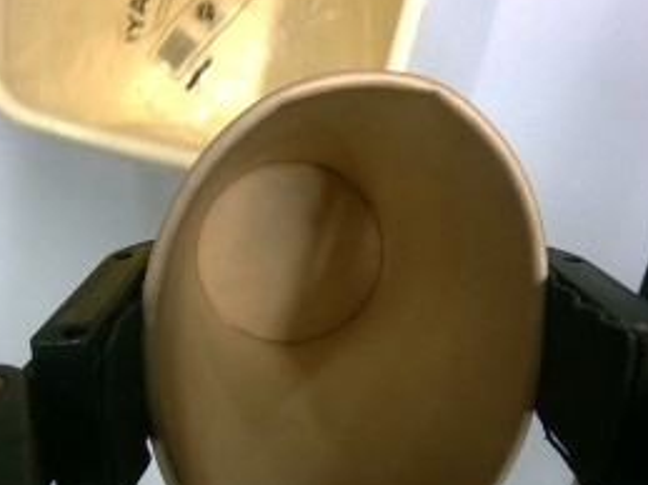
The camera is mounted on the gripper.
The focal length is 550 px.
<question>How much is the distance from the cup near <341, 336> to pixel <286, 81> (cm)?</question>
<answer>21.5</answer>
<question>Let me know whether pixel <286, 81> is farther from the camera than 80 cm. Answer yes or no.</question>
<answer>no</answer>
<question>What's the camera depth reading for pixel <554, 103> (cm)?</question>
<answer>35.0</answer>
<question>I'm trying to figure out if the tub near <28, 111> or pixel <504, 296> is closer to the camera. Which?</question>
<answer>pixel <504, 296></answer>
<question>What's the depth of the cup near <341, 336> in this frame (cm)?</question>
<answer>16.3</answer>
